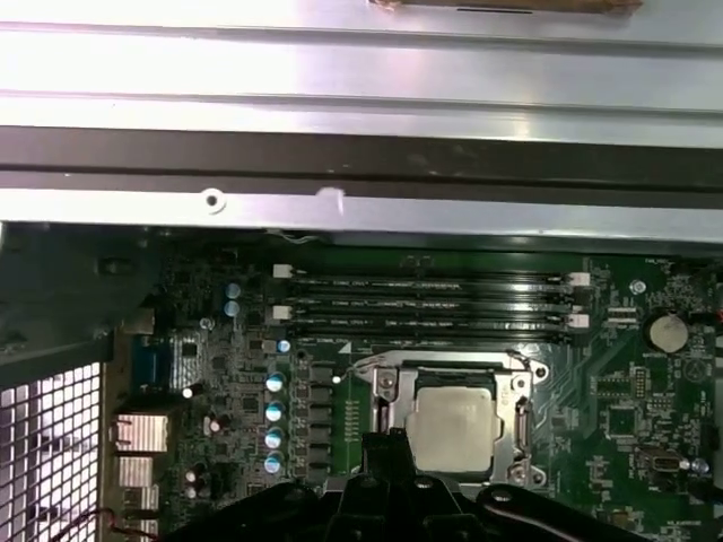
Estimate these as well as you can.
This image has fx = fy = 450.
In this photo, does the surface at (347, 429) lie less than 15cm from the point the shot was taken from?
no
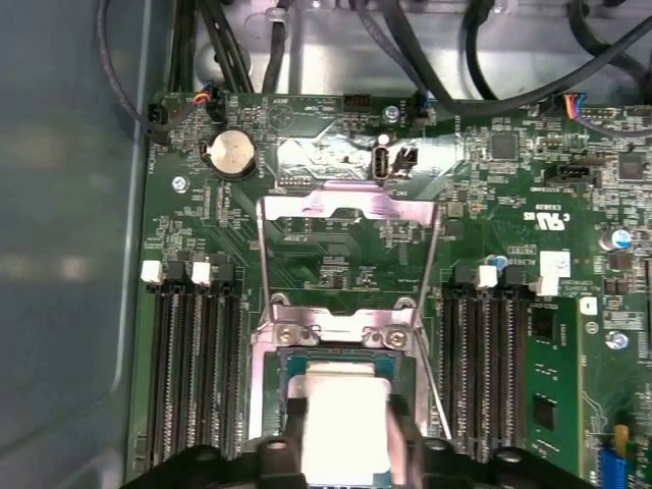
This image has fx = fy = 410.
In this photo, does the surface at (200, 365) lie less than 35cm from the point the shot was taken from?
yes
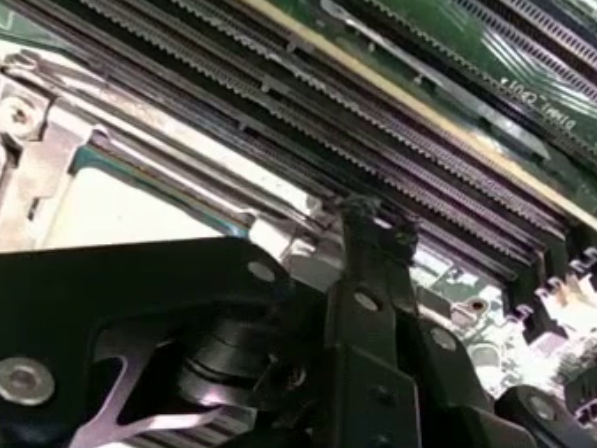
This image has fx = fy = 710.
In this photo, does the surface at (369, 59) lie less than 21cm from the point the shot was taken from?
yes
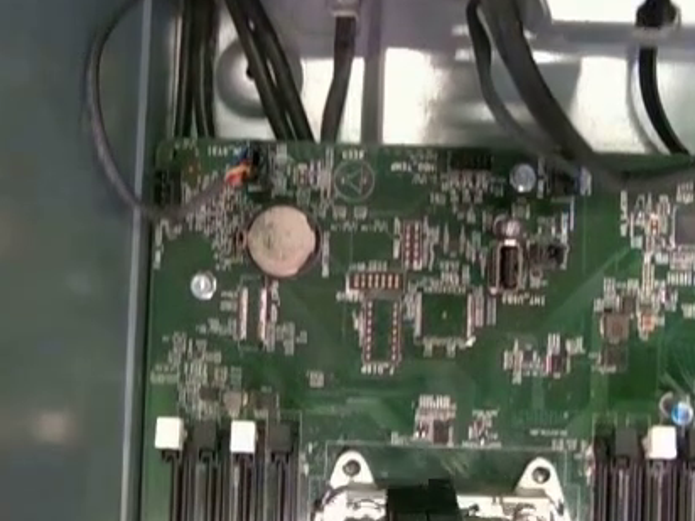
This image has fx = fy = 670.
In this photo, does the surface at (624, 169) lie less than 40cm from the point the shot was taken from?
yes
